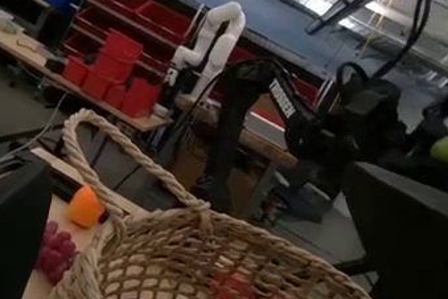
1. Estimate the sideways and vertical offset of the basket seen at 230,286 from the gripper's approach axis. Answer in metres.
Right 0.056 m, then down 0.273 m.
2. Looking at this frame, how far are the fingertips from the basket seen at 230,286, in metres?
Roughly 0.385 m.
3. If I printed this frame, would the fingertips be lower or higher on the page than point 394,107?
Lower.
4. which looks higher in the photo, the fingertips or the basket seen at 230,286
The fingertips.
